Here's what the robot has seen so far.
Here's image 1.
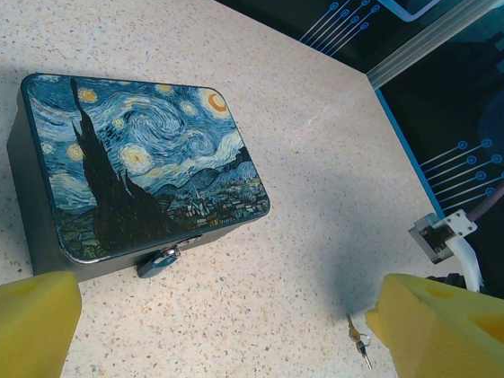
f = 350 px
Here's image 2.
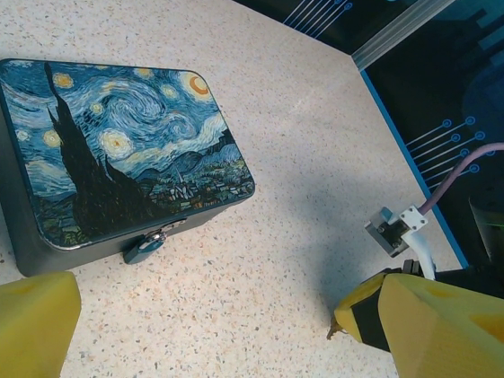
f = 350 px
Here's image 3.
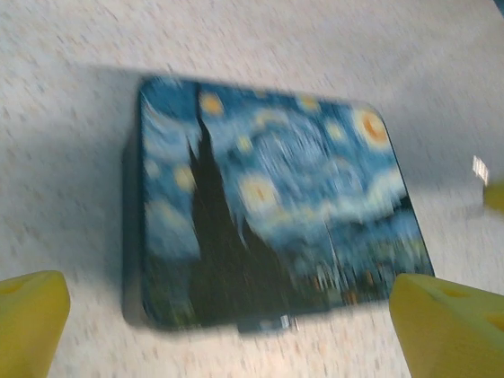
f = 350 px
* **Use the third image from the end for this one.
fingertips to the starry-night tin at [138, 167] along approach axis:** 14.1 centimeters.
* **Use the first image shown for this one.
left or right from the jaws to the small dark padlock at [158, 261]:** Left.
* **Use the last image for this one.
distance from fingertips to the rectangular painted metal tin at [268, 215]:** 8.8 centimeters.
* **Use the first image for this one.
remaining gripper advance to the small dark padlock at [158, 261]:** 13.1 centimeters.
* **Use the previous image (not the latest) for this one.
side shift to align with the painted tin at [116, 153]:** Left by 7.5 centimeters.
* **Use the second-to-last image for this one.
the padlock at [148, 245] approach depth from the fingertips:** 13.8 centimeters.
